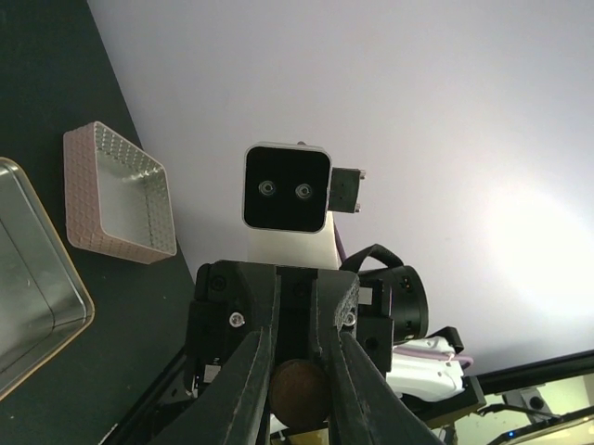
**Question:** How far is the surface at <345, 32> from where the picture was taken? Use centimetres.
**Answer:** Approximately 67 cm

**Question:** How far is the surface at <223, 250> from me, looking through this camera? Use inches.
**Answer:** Approximately 30 in

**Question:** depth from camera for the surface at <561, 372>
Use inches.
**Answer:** Approximately 28 in

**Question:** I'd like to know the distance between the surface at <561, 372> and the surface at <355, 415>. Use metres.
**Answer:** Approximately 0.85 m

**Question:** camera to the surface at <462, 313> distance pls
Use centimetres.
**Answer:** Approximately 75 cm

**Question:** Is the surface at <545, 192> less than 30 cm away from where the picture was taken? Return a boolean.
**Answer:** False

